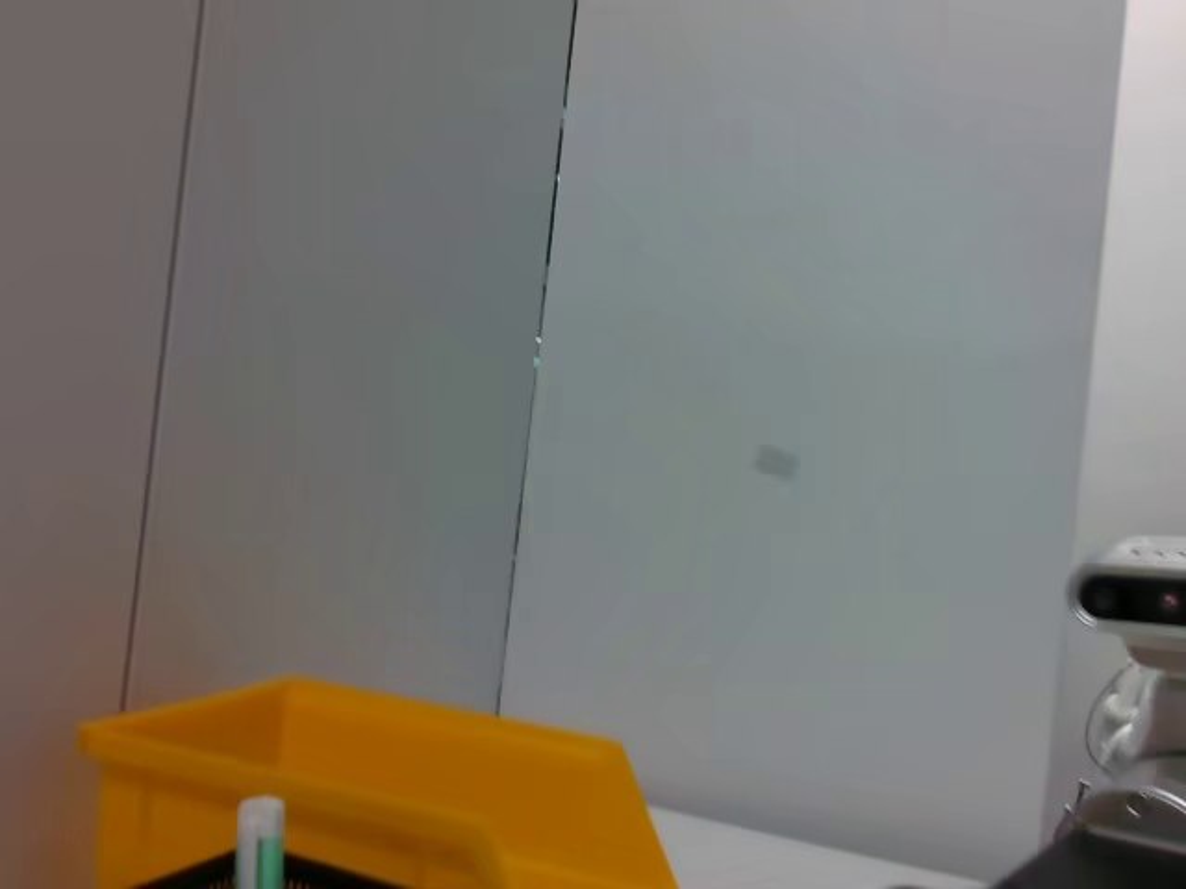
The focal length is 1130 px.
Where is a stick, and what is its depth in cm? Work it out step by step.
Pixel: (262, 843)
Edge pixels: (238, 842), (284, 842)
Size in pixels = 284 - 238 = 46 px
True size: about 1.4 cm
Depth = focal length * true size / size in pixels = 1130 * 1.4 / 46 = 34.4 cm
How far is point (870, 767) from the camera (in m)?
0.813
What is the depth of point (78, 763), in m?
0.499
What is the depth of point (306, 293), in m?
0.612
